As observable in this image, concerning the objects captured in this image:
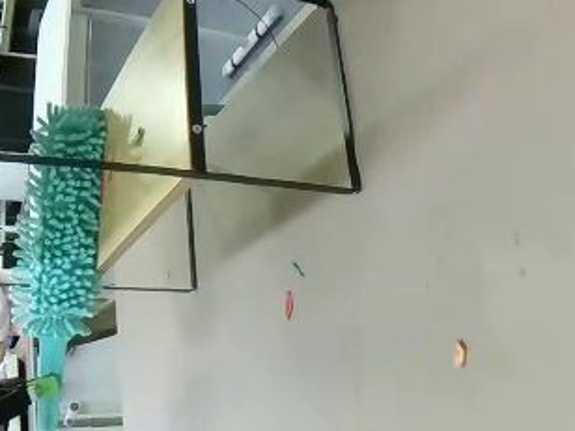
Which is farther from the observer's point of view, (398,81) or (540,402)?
(398,81)

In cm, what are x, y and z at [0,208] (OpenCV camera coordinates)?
(-231.1, -9.2, 510.8)

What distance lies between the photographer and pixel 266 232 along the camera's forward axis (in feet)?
2.447

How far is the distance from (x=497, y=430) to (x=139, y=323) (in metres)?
0.823

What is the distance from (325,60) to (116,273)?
0.772 metres

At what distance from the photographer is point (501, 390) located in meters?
0.433

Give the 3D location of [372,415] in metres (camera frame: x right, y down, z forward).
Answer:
(0.074, 0.171, 0.558)

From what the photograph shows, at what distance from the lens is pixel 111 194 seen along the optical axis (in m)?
0.734

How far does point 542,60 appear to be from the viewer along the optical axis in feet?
1.384

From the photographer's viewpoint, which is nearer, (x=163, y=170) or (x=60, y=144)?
(x=163, y=170)

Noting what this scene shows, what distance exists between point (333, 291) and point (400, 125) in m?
0.171

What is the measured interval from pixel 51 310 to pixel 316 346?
0.319 meters

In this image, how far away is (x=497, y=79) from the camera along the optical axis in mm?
457

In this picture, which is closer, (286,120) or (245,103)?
(286,120)

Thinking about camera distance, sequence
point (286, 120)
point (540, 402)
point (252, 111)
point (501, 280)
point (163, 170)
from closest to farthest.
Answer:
point (540, 402) < point (501, 280) < point (163, 170) < point (286, 120) < point (252, 111)

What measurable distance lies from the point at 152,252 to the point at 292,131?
0.473 metres

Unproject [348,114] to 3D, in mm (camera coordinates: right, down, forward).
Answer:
(56, -94, 619)

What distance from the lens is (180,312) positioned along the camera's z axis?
971mm

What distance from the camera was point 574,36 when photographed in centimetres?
39.9

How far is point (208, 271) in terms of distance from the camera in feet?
2.909

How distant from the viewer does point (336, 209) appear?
63.0cm

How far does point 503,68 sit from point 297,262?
30.9 cm

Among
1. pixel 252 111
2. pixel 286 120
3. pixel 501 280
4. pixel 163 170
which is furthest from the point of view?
pixel 252 111
